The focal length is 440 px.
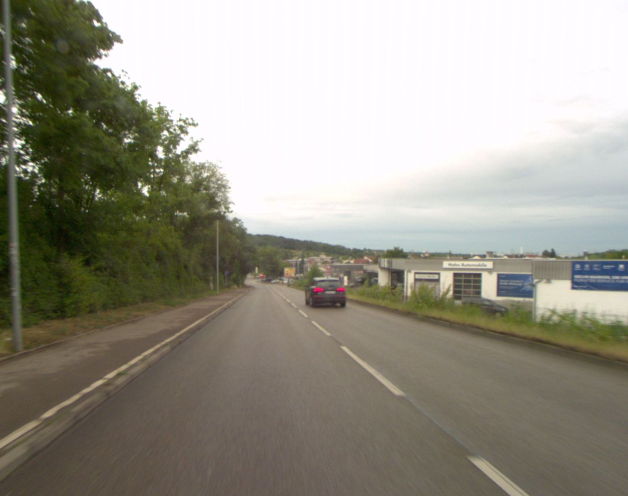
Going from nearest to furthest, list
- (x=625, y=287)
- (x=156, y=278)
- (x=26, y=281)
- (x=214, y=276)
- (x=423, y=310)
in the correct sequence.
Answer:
1. (x=26, y=281)
2. (x=423, y=310)
3. (x=156, y=278)
4. (x=625, y=287)
5. (x=214, y=276)

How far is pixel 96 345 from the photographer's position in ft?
31.6

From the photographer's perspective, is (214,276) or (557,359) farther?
(214,276)

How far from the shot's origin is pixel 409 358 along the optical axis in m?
9.13

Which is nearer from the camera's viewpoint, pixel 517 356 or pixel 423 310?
pixel 517 356

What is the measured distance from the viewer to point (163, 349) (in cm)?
956

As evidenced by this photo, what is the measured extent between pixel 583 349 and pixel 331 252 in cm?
3647

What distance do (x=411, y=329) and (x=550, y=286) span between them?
77.7 ft

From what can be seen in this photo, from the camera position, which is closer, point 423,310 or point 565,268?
point 423,310

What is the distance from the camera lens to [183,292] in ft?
108

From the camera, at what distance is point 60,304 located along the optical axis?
12.6 meters

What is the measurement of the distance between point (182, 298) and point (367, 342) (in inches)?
851

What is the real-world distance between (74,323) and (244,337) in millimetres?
5418

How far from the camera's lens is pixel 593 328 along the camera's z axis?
34.8 feet

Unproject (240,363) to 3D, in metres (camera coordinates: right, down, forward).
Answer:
(-1.50, 2.29, 8.44)

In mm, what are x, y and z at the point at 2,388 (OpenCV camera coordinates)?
(-4530, 2015, 5726)

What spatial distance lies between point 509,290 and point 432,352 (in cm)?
4504

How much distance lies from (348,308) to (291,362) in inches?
553

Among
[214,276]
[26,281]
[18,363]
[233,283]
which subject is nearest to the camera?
[18,363]

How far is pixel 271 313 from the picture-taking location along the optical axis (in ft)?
68.2

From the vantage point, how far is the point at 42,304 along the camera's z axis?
11765 mm

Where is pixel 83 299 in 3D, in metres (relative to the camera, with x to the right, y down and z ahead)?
(-7.55, 1.67, 13.40)

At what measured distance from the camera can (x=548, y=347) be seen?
9.24 metres
